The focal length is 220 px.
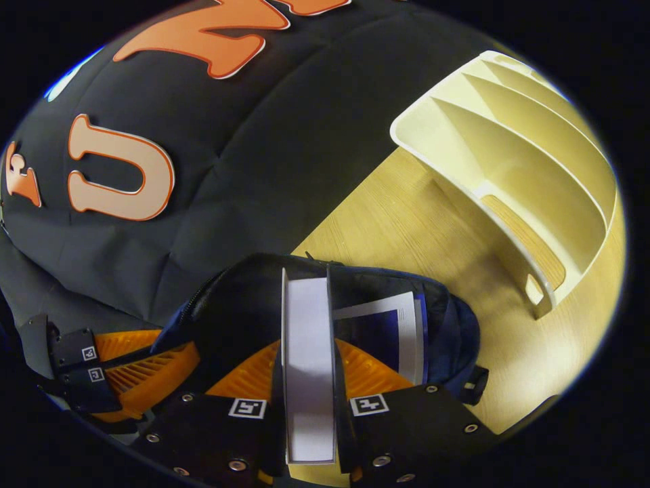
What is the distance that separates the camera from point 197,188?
363 millimetres

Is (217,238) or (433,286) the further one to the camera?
(217,238)

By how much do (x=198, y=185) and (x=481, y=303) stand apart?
51.8 cm

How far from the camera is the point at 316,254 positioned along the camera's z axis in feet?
1.717

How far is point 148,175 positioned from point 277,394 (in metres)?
0.444

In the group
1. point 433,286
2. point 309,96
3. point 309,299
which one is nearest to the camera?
point 309,299

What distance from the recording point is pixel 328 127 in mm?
353

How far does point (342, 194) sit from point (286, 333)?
421 mm

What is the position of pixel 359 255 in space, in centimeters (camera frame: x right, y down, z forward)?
(6.8, 2.6, 42.5)

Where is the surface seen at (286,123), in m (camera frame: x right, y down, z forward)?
(-0.060, -0.241, 0.323)

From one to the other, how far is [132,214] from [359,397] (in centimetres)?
53.3

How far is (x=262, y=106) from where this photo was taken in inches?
11.18

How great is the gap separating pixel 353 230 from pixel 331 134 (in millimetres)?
228

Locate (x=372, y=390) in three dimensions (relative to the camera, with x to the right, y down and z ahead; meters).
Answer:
(0.025, 0.075, 0.077)

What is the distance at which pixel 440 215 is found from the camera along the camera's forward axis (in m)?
0.318

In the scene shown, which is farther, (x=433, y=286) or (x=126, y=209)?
(x=126, y=209)

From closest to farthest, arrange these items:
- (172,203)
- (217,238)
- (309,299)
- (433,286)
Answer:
(309,299)
(433,286)
(172,203)
(217,238)

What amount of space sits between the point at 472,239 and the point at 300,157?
0.339 m

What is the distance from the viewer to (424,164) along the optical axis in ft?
0.615

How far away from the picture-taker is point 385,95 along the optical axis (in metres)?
0.316

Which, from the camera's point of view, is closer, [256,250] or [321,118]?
[321,118]

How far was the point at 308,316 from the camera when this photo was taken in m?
0.135

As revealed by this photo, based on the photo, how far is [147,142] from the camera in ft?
0.802
